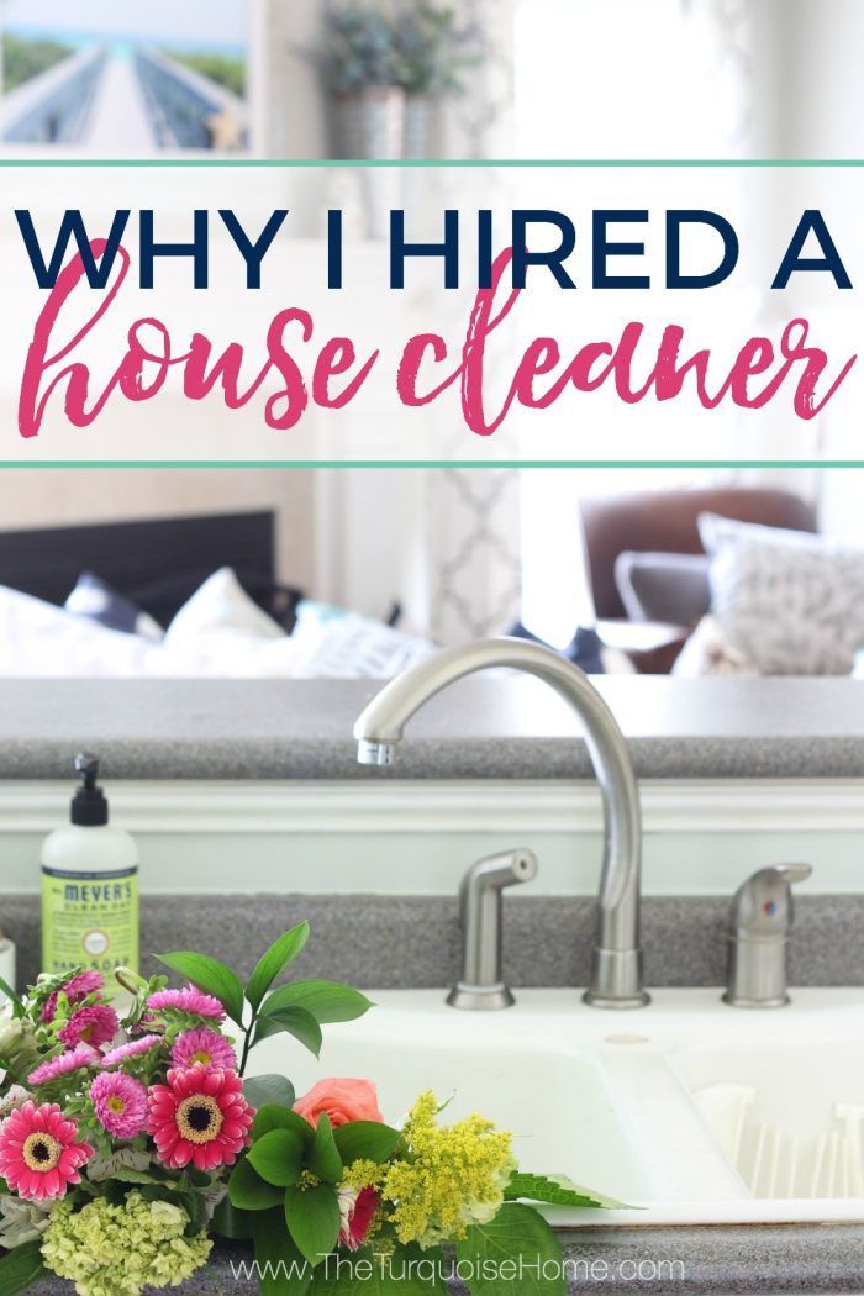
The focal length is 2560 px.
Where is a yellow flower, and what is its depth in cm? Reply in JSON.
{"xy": [446, 1175], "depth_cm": 145.3}
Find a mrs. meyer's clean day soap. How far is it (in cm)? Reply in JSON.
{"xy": [88, 886], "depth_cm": 177.2}
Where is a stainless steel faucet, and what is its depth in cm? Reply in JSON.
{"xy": [607, 772], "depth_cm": 178.8}
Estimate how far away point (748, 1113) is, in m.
1.808
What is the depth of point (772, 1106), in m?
1.809
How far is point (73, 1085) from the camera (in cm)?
147.1
